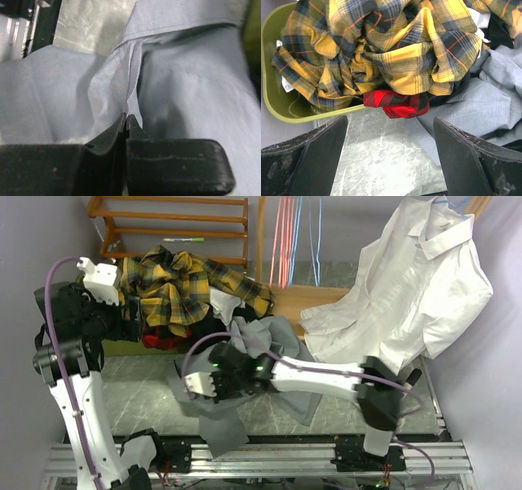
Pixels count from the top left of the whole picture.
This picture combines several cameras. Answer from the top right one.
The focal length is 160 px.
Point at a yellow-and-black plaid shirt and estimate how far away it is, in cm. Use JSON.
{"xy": [383, 53], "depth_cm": 21.1}
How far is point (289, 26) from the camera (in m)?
0.34
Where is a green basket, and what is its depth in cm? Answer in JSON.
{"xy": [271, 102], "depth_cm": 32.1}
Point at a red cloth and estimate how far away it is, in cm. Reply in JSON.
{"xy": [397, 104], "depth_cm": 27.8}
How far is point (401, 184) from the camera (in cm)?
43.2
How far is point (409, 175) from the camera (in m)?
0.43
